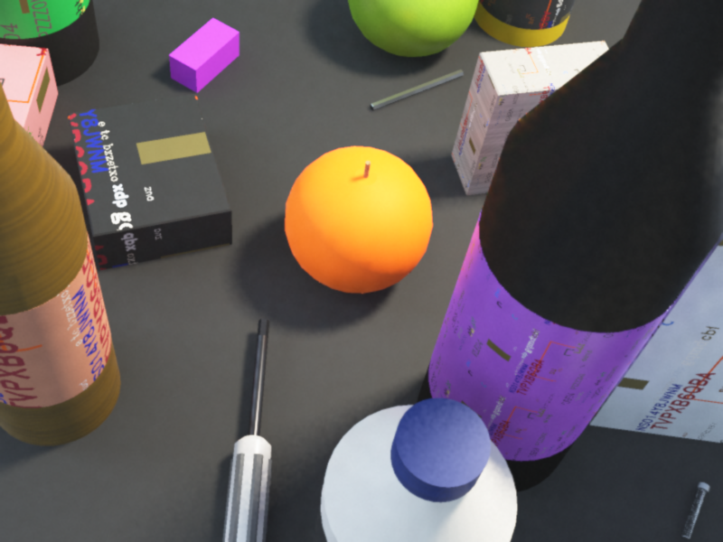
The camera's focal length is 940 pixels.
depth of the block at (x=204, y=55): 55.6 centimetres.
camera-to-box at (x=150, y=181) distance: 48.4 centimetres.
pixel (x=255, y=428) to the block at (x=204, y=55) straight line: 24.0 centimetres.
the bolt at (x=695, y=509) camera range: 44.1 centimetres.
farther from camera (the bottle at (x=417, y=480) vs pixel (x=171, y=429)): Pixel (x=171, y=429).
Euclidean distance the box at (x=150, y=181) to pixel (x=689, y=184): 29.4 centimetres.
